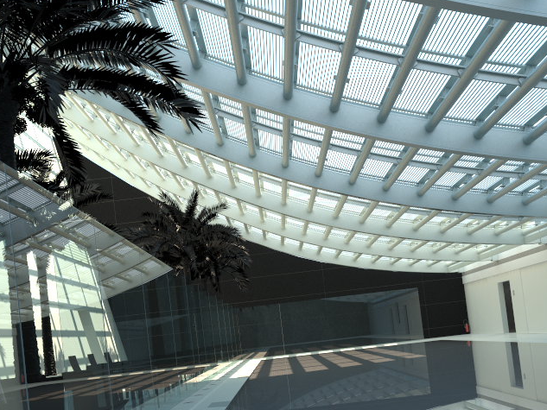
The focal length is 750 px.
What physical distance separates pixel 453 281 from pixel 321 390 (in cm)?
2726

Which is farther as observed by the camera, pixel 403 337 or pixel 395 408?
pixel 403 337

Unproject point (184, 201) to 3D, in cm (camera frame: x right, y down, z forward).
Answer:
(-467, -15, 3973)

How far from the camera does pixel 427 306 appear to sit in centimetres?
3921

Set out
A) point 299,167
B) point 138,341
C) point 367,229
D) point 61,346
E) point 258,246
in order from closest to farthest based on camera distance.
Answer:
point 61,346 → point 138,341 → point 299,167 → point 367,229 → point 258,246

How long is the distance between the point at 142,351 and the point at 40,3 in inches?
191

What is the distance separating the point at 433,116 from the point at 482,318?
24.2 m

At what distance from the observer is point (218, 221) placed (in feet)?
130

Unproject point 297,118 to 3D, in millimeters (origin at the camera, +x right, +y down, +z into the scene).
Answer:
(475, -1684, 15314)

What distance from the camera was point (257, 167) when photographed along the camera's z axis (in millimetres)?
21314

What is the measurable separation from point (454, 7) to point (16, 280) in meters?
6.13

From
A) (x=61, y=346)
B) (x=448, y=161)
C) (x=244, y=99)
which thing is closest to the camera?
(x=61, y=346)

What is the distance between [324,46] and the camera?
489 inches

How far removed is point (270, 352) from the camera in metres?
37.5

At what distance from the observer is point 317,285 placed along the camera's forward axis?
39425 mm

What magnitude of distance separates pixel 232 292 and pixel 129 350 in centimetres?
2972

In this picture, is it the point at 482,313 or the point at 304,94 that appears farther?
the point at 482,313

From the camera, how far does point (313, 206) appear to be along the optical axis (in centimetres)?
2645

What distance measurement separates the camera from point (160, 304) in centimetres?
1300

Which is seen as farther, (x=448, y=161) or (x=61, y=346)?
(x=448, y=161)

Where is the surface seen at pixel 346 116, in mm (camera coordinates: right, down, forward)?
(1444, -1724, 15257)

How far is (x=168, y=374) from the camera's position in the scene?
1291 centimetres

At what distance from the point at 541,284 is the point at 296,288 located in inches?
564
